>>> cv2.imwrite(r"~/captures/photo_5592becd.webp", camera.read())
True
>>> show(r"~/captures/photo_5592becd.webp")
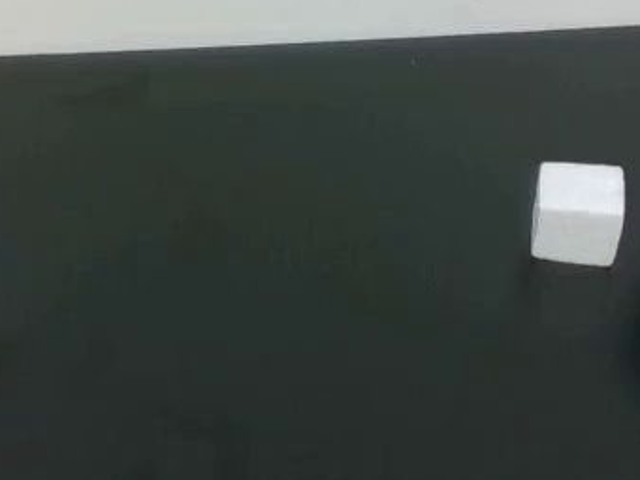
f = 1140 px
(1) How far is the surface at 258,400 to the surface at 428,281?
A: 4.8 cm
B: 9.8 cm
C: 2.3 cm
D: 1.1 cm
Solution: B: 9.8 cm
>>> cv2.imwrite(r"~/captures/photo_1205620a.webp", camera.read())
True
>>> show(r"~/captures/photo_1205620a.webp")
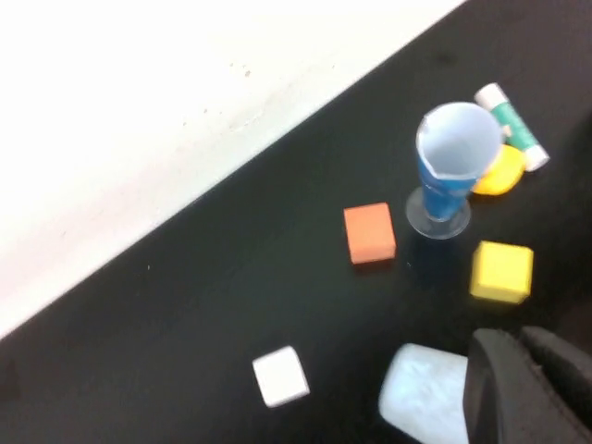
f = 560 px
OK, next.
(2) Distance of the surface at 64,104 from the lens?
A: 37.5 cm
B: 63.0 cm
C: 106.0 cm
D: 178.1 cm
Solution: A: 37.5 cm
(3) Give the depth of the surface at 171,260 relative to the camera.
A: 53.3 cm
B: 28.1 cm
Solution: A: 53.3 cm
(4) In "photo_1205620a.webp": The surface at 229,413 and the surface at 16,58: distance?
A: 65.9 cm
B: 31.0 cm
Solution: B: 31.0 cm
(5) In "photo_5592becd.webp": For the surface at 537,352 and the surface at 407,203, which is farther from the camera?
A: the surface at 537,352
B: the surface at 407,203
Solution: B: the surface at 407,203
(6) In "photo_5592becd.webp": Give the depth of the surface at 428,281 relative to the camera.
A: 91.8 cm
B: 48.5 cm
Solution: B: 48.5 cm
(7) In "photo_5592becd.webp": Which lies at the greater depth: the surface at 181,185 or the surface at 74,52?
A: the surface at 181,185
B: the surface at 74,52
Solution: B: the surface at 74,52
